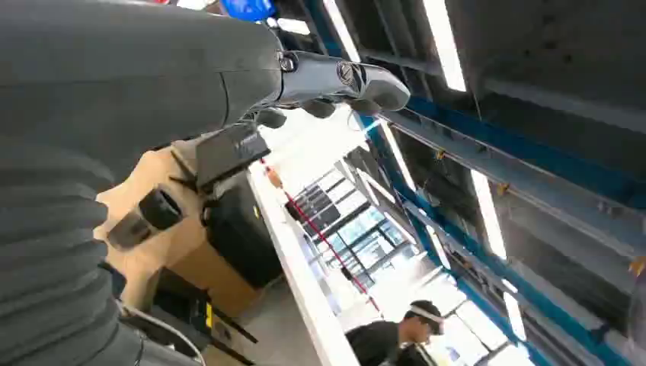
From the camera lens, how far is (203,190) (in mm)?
1228
